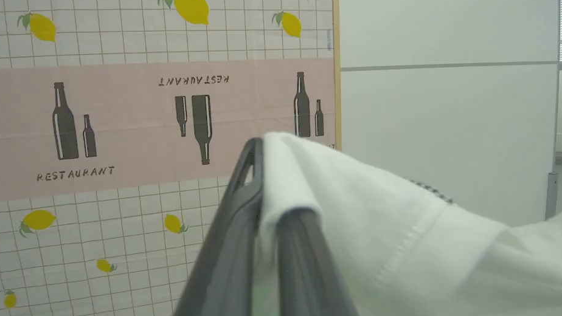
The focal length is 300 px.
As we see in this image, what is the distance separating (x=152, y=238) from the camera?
78.1 centimetres

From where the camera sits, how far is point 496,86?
1.269 meters

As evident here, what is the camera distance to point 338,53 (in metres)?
0.834

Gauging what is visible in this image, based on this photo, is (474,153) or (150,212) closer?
(150,212)

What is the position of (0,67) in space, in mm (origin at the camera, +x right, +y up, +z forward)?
(-630, 199, 581)

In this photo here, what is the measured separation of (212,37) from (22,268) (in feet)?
2.460

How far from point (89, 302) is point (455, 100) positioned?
55.24 inches

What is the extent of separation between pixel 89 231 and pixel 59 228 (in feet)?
0.233

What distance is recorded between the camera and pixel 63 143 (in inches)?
26.08

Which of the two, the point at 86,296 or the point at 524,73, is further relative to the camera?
the point at 524,73

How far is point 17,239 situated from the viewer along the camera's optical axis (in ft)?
2.219

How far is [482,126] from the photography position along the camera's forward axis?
128.4 centimetres

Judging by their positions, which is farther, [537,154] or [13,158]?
[537,154]

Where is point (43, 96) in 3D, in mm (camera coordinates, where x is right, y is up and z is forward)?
(-551, 139, 625)

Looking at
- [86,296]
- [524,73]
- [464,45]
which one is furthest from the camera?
[524,73]

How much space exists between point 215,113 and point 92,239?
448 mm

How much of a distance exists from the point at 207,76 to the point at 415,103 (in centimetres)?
81.4

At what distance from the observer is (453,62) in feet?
3.883

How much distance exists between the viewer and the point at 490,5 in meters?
1.186

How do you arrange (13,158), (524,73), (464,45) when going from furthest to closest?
(524,73) → (464,45) → (13,158)

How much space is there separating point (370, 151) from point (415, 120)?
21.7 cm

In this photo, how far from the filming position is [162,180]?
75.7 centimetres

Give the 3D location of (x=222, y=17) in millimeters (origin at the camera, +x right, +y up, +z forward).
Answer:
(-148, 355, 712)
